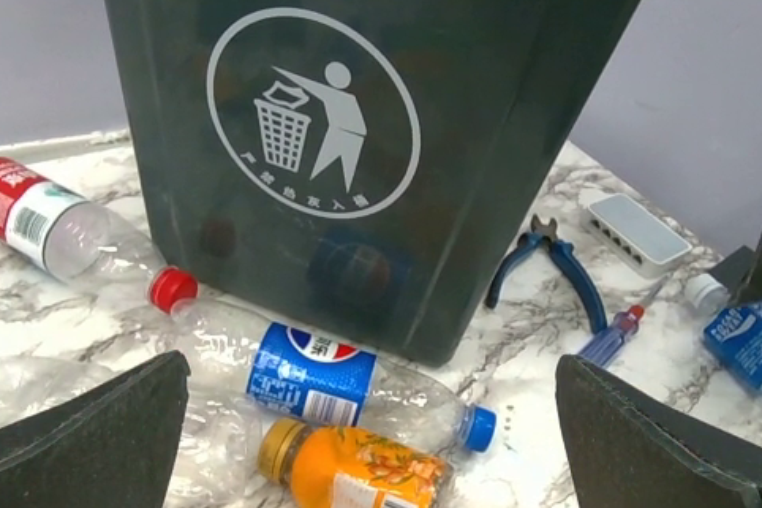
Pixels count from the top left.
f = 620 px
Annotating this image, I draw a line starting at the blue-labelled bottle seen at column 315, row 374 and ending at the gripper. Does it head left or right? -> Right.
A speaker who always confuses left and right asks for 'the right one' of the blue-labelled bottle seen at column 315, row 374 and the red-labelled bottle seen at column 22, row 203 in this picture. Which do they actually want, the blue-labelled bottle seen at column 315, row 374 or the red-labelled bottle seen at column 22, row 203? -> The red-labelled bottle.
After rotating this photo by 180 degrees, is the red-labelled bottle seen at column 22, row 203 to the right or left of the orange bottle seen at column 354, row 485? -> Right.
